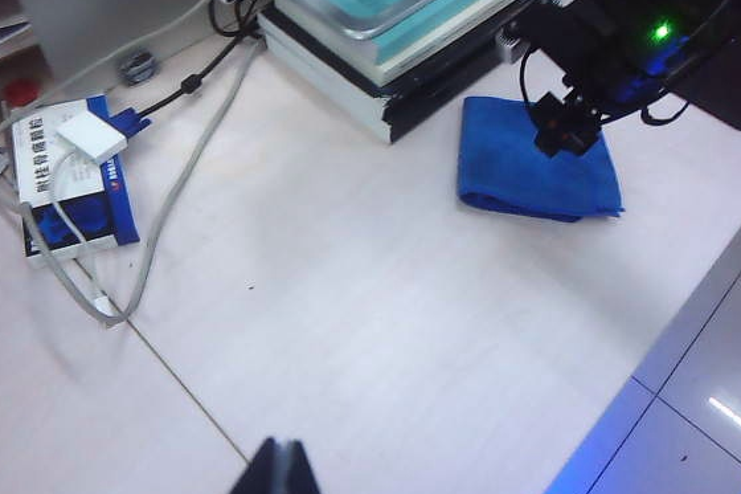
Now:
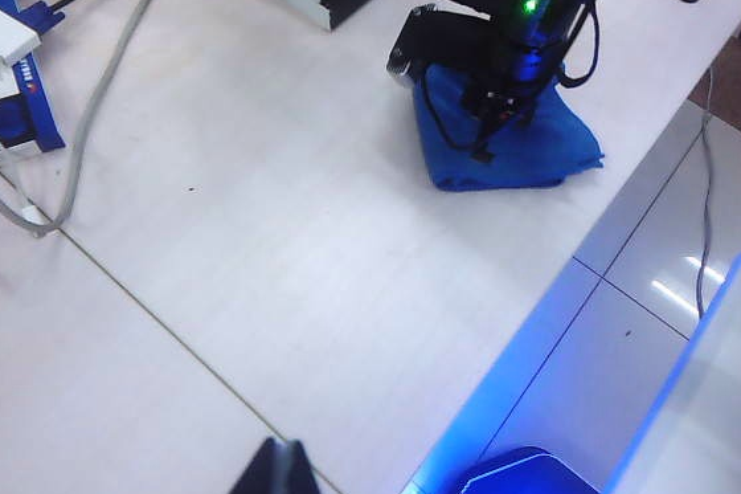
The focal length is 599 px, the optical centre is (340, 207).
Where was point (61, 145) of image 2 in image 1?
[136, 239]
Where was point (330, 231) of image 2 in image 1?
[382, 337]
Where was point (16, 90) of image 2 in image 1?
[101, 188]
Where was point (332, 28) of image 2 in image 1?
[392, 142]
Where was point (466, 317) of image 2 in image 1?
[518, 437]
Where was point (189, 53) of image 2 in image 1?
[259, 159]
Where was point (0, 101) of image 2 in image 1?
[86, 197]
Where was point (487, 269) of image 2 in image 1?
[540, 388]
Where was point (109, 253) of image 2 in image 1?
[171, 346]
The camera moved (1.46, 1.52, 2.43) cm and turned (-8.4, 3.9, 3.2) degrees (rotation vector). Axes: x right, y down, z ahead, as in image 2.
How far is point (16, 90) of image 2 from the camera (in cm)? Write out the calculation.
Same point in image 1: (101, 188)
Lens distortion: small
With the camera's turn undone = (101, 188) rotated by (8.4, -3.9, -3.2) degrees = (45, 112)
Disparity in x = 45 - 16 = 29 px
Pixels from centre = 45 - 340 = -295 px
Depth = (focal length * move right - pixels from centre * move ahead) / disparity = (599 * 1.46 - (-295) * 2.43) / 29 = (874.54 - (-716.85)) / 29 = 1591.39 / 29 = 54.9 cm
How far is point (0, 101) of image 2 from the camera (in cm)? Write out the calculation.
Same point in image 1: (86, 197)
Lens distortion: small
With the camera's turn undone = (86, 197) rotated by (8.4, -3.9, -3.2) degrees = (30, 123)
Disparity in x = 30 - 0 = 30 px
Pixels from centre = 30 - 340 = -310 px
Depth = (focal length * move right - pixels from centre * move ahead) / disparity = (599 * 1.46 - (-310) * 2.43) / 30 = (874.54 - (-753.3)) / 30 = 1627.84 / 30 = 54.3 cm
